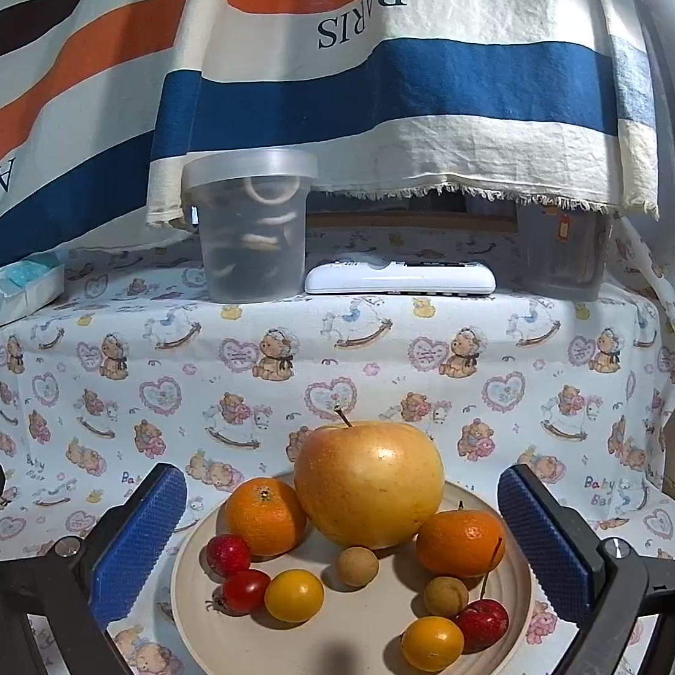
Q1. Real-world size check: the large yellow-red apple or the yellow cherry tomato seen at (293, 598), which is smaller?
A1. The yellow cherry tomato

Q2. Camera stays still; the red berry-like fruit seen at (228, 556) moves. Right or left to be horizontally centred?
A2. Right

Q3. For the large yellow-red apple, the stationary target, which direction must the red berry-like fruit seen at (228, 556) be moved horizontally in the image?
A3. Right

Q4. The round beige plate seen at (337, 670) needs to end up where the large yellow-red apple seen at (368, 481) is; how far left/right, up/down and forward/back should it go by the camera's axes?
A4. Right by 0.6 in, up by 3.3 in, forward by 2.0 in

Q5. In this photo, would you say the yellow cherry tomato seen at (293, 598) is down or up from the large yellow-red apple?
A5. Down

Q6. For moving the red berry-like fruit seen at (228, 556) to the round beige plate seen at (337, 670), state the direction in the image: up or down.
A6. Down

